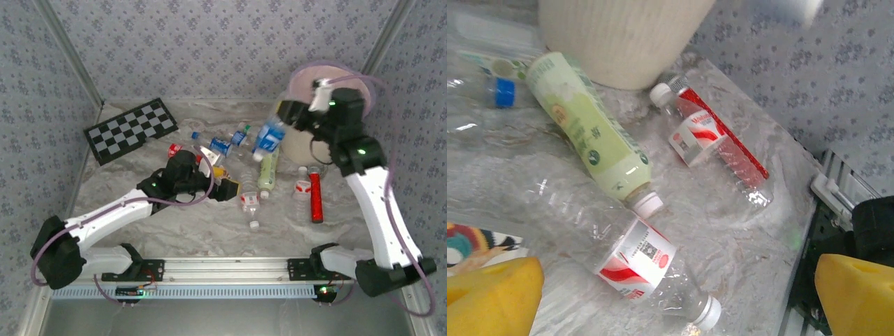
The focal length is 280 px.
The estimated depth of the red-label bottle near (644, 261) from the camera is 0.236 metres.
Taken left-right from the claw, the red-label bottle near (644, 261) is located 0.028 metres to the left.
